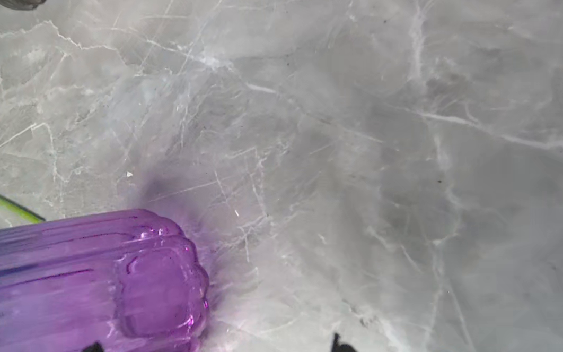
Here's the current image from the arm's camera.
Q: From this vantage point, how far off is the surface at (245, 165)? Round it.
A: 9 inches
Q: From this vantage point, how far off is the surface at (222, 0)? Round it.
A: 10 inches
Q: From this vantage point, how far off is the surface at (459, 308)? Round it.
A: 7 inches
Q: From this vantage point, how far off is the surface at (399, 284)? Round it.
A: 8 inches
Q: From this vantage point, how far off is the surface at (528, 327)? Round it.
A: 7 inches
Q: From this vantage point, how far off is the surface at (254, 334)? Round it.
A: 8 inches
